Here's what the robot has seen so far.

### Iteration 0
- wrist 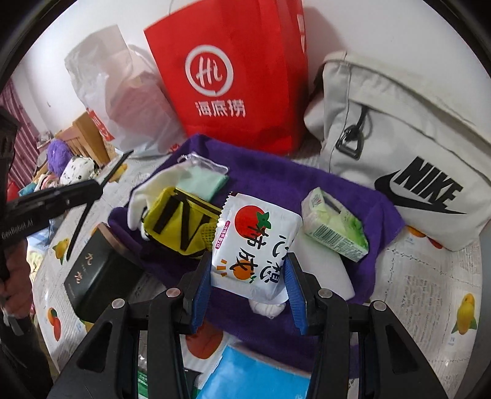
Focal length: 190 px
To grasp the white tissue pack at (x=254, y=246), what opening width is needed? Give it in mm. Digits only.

45


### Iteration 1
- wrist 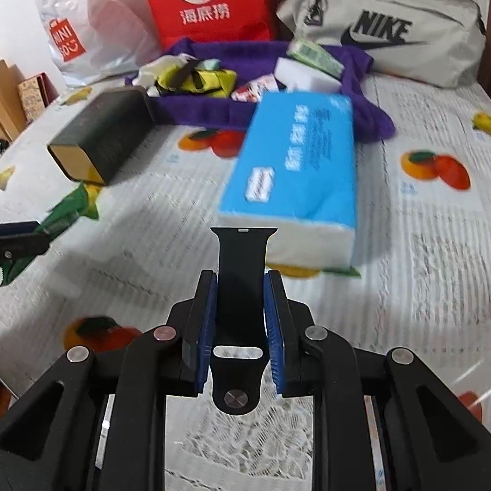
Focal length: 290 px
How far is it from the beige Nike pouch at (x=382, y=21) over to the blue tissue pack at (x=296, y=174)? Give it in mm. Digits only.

343

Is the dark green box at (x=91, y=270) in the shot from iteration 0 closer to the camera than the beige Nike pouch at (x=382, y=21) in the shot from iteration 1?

yep

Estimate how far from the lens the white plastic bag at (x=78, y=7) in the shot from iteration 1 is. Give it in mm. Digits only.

368

